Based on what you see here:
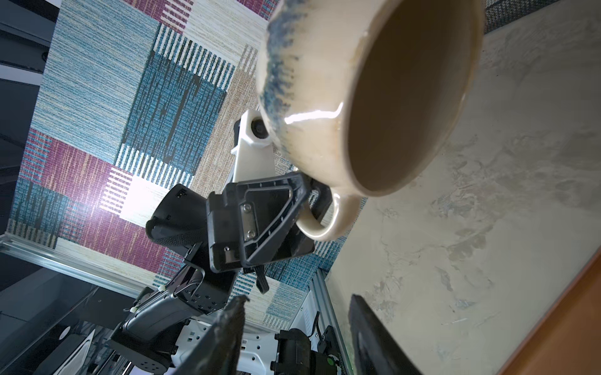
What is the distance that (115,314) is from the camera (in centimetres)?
74.4

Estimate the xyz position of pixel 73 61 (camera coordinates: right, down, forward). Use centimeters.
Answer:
(-58.6, -30.4, 55.2)

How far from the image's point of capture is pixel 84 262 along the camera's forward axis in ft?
2.185

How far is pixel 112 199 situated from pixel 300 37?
2.613ft

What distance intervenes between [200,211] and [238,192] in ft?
0.293

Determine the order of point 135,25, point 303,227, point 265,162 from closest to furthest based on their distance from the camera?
point 303,227, point 265,162, point 135,25

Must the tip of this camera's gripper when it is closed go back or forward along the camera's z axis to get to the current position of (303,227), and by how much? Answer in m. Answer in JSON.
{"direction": "forward", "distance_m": 0.052}

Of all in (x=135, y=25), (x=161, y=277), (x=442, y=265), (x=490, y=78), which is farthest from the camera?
(x=161, y=277)

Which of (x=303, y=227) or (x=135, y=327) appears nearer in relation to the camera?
(x=303, y=227)

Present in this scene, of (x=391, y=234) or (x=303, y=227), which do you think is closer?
(x=303, y=227)

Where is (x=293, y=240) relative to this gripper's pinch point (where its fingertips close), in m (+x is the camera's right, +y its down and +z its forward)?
(-0.002, -0.006, 0.085)

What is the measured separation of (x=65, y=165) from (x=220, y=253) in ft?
2.442

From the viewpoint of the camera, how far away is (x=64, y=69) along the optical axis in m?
0.554

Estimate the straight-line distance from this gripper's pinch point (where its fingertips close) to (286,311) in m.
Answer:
0.791

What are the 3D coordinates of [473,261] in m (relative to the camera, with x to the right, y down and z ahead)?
(0.249, 0.101, 0.297)

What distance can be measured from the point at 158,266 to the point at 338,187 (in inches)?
31.55

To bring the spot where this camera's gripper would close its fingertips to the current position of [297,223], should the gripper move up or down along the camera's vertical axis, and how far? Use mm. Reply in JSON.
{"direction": "up", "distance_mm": 25}

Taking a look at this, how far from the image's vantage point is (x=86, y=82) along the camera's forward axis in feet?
1.856

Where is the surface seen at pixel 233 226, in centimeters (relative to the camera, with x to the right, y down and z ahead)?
(-5.5, 3.4, 18.4)

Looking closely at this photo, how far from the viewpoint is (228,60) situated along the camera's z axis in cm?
59.1

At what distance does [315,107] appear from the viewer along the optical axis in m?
0.075

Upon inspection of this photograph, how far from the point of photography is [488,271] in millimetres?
276

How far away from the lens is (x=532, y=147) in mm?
287

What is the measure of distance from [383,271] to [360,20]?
47.6 centimetres

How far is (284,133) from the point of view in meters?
0.091

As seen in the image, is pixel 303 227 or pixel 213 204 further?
pixel 213 204

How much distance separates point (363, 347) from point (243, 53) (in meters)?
0.675
